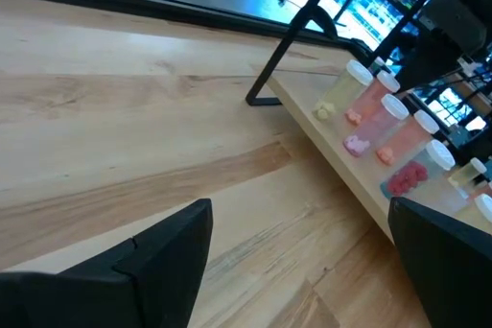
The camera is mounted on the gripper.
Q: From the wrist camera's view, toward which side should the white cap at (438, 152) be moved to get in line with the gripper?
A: left
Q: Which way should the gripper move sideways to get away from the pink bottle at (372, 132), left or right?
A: left
